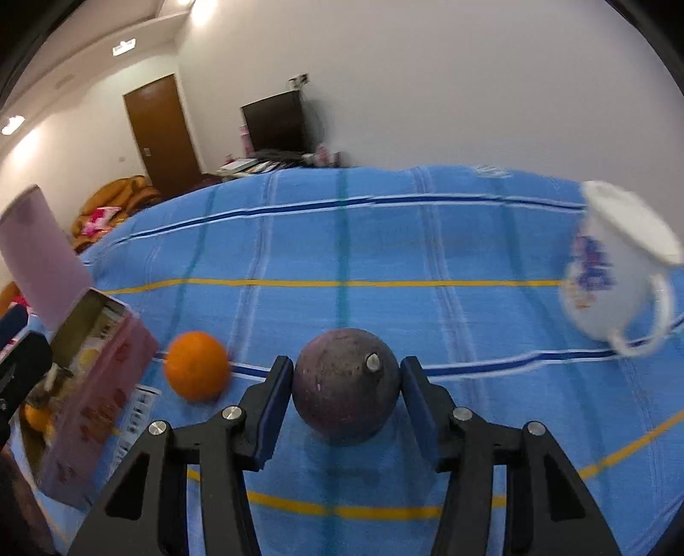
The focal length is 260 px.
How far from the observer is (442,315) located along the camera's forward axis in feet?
0.57

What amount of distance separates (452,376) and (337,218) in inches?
6.38

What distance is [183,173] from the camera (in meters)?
3.26

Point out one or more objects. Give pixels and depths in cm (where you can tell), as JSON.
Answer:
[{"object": "round dark purple fruit", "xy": [342, 402], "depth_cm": 9.3}, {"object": "orange", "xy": [197, 371], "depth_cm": 13.2}, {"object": "white mug", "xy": [616, 274]}]

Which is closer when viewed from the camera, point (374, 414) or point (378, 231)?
point (374, 414)

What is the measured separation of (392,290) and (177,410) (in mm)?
182

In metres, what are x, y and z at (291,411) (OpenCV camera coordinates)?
(-0.031, 0.067, 0.139)

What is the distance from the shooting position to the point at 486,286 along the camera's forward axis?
0.610 feet

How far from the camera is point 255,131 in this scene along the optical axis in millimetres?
1691

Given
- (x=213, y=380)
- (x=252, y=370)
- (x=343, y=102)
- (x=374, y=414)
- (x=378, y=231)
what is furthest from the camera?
(x=343, y=102)

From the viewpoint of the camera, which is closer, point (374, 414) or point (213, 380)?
point (374, 414)

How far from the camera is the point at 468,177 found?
0.700 feet

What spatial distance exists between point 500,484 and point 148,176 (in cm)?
451.9

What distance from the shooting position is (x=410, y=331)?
0.17 m

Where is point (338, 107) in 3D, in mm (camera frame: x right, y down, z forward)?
(-35, -1083, 1243)

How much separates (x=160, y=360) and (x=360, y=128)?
4.834ft

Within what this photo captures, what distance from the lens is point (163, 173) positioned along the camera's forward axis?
118.84 inches

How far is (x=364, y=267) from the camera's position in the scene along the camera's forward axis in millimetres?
215
